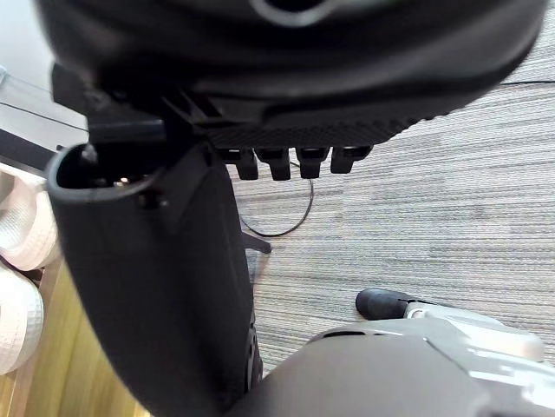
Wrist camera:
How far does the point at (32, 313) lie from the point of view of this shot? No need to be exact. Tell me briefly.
Maybe 9 in.
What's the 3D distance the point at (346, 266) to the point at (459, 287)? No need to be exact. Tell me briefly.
About 8 in, straight-line.
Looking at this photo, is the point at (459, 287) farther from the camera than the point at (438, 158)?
no
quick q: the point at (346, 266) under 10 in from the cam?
no
